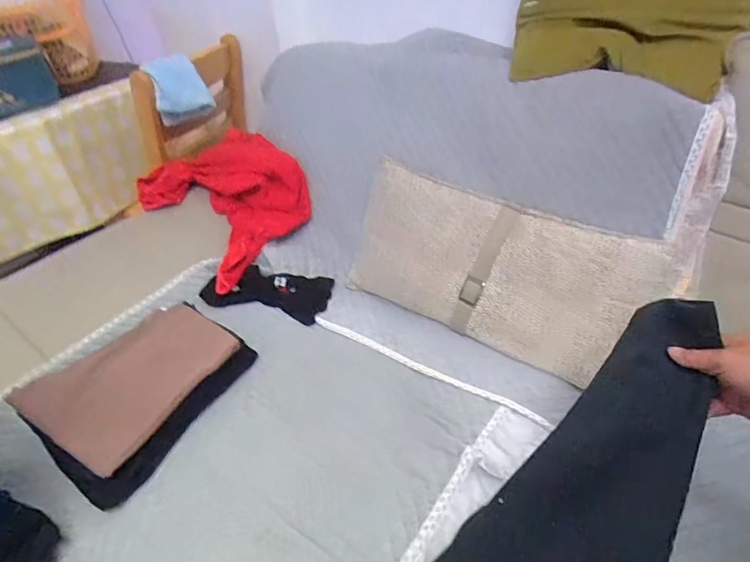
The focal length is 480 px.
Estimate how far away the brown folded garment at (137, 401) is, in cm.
85.5
